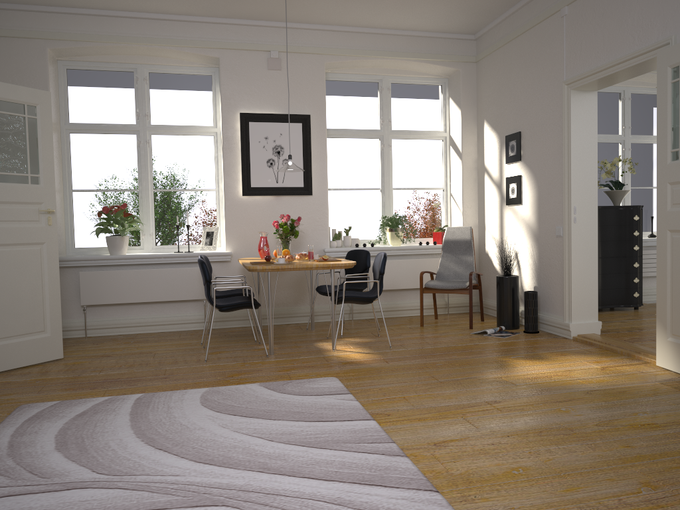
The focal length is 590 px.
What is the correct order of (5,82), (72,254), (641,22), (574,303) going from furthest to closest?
(72,254) → (5,82) → (574,303) → (641,22)

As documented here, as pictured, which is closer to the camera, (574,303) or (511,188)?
(574,303)

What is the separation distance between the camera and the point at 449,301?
22.4ft

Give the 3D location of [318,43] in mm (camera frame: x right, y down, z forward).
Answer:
(-488, -2289, 6348)

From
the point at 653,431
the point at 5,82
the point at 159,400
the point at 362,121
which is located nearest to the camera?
the point at 653,431

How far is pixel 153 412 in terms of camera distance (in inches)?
131

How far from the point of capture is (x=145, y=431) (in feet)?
9.89

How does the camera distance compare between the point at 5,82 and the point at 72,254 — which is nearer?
the point at 5,82

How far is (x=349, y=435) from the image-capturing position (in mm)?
2881

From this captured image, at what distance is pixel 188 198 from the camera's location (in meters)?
6.46

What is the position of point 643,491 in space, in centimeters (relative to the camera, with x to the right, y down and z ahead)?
(107, 90, 224)

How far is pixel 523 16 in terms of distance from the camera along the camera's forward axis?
19.0 feet

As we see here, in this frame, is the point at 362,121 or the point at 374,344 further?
the point at 362,121

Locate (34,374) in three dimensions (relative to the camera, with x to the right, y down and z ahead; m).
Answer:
(-2.43, 0.88, 4.35)

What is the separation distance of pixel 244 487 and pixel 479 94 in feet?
18.2

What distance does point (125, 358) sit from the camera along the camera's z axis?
4.80 m

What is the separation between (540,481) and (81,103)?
19.1ft

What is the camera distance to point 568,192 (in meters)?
5.18

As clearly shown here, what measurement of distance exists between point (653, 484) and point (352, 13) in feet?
16.8

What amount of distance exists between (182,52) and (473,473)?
5.22m

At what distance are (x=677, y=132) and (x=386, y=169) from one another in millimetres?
3590

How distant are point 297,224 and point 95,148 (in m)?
2.38

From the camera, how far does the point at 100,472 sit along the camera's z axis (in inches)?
98.7
